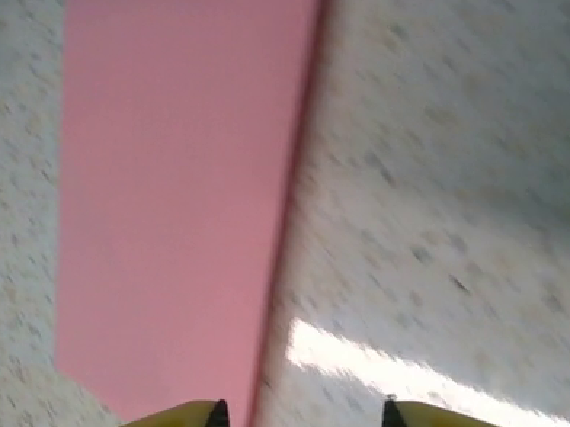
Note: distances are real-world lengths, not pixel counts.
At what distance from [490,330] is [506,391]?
1.5 cm

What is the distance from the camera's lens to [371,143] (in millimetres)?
144

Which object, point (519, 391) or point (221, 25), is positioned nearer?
point (519, 391)

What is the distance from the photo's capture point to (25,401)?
24.4 centimetres

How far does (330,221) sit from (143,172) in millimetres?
70

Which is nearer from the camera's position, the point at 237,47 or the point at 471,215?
the point at 471,215

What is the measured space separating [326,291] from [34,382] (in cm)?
15.1

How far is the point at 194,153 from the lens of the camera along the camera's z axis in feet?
0.574

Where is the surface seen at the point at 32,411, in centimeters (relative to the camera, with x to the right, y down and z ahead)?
(-10.7, 8.5, 24.3)

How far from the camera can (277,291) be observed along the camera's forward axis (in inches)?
6.53

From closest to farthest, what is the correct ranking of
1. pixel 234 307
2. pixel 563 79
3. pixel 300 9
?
1. pixel 563 79
2. pixel 300 9
3. pixel 234 307

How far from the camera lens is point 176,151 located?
0.586 ft

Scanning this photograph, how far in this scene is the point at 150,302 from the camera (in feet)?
0.639

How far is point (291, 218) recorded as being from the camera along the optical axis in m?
0.160

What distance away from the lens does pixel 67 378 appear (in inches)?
8.89

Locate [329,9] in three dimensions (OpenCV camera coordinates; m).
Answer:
(0.011, -0.052, 0.145)

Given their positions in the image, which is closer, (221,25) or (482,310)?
(482,310)

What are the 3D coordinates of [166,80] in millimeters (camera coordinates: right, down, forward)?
(-36, -41, 177)

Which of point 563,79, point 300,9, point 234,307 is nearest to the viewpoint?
point 563,79

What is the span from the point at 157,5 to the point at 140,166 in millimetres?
51

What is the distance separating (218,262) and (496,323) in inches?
3.27

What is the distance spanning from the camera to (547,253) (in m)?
0.126

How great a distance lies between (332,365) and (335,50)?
8.6cm
